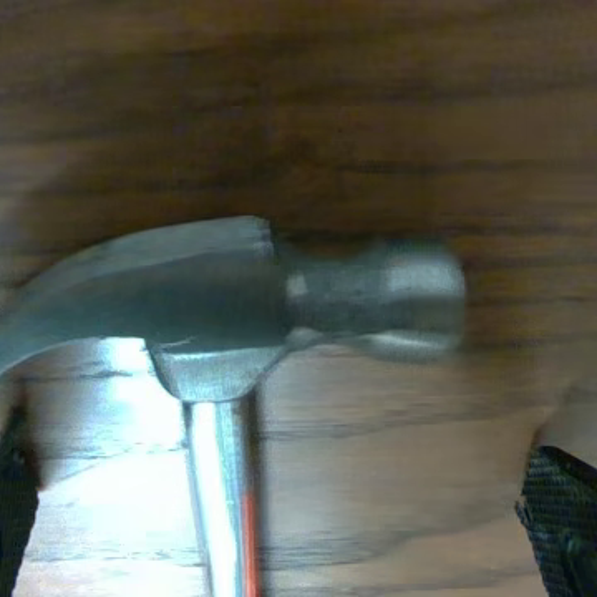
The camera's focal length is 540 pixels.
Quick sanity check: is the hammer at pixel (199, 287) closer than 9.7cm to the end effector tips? yes
